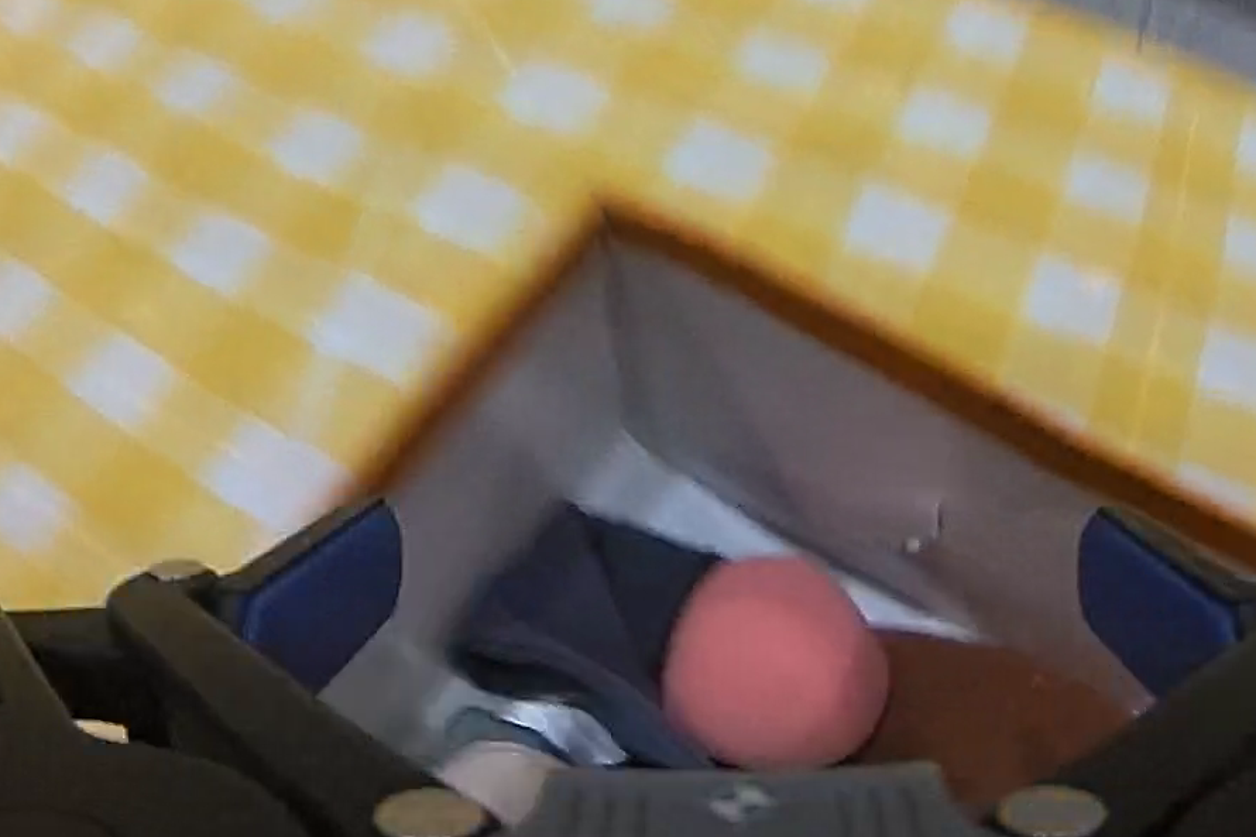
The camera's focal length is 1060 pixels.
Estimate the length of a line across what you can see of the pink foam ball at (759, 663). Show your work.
Physical size ~ 4.8 cm
Edge pixels: (665, 663), (888, 663)
Size in the image = 888 - 665 = 223 px
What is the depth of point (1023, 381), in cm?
31.4
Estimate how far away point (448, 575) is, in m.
0.216
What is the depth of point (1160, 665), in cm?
9.9
